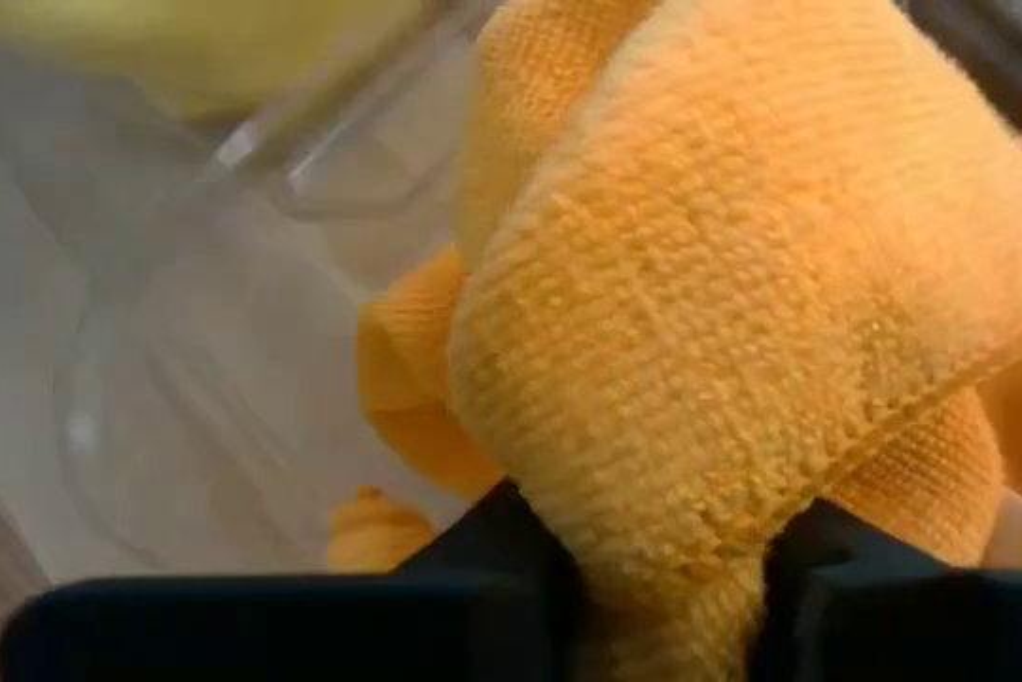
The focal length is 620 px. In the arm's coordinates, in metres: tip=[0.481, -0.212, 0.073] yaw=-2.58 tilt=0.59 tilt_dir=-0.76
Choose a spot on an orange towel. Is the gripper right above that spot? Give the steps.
Orange towel: at (759, 323)
Spot straight below the gripper: (640, 447)
Gap right in the image ≈ 0.016 m
Gap up in the image ≈ 0.012 m
Image right, in the arm's axes = (cos(yaw), sin(yaw)) = (cos(-2.58), sin(-2.58)) = (-0.846, -0.533)
Image up, in the arm's axes = (-sin(yaw), cos(yaw)) = (0.533, -0.846)
Move = gap right × image right + gap up × image up = 0.016 × (-0.846, -0.533) + 0.012 × (0.533, -0.846) = (-0.007, -0.019) m
Target = tip + move = (0.481, -0.212) + (-0.007, -0.019) = (0.474, -0.231) m
Distance to move = √((-0.007)² + (-0.019)²) = 0.02025 m
Lined up (within 0.02 m)? 0.02025 ≥ 0.02, so no
